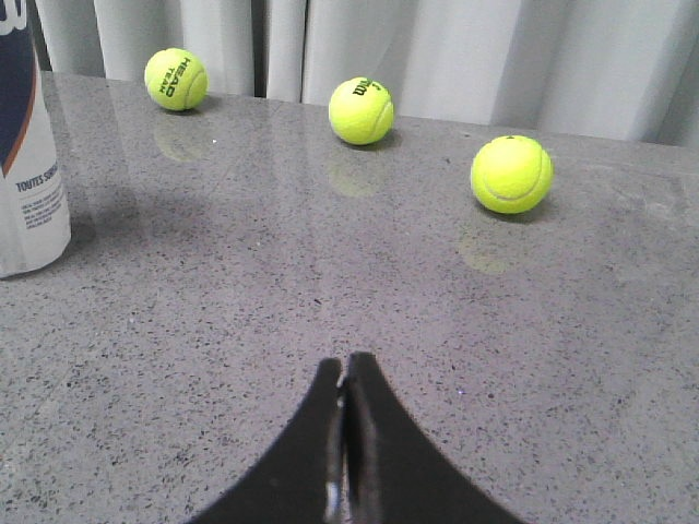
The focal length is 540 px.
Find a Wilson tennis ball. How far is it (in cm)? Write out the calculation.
Pixel: (510, 168)
Opposite edges: (471, 174), (553, 174)
Size in the image = 553 - 471 = 82 px
Actual size ~ 6.6 cm
Distance = focal length * actual size / size in the image = 540 * 6.6 / 82 = 43.5 cm
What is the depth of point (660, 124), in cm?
65.7
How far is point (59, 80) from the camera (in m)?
0.678
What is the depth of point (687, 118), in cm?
65.2
